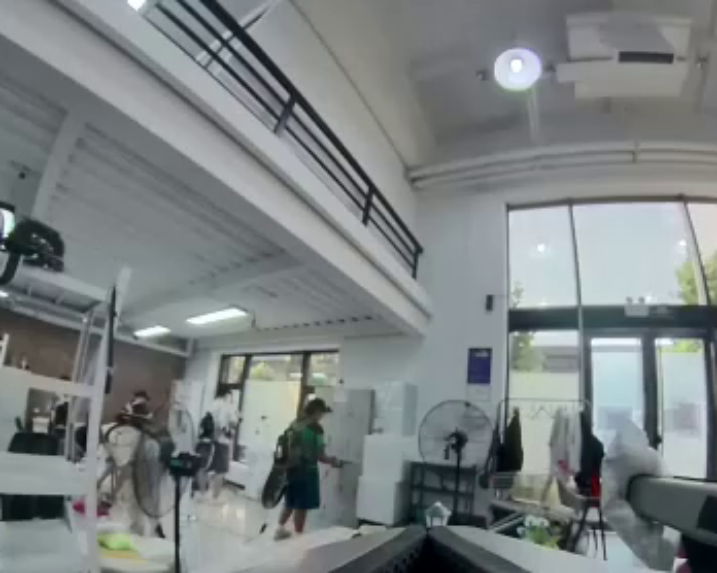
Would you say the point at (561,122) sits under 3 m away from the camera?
no
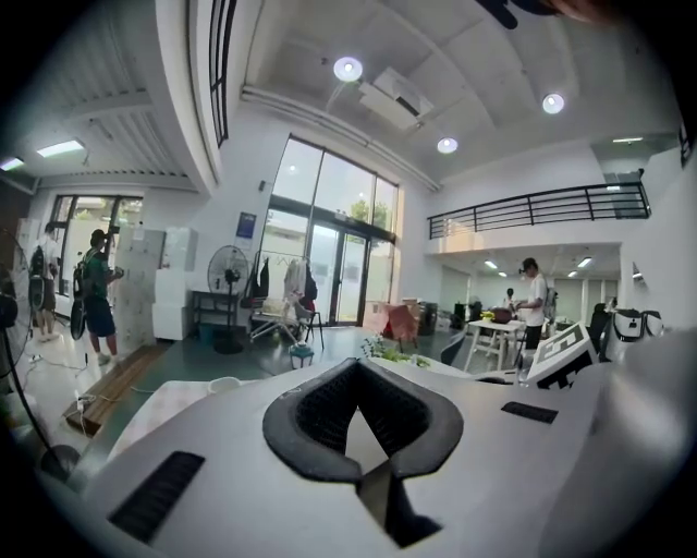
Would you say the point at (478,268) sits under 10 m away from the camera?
yes
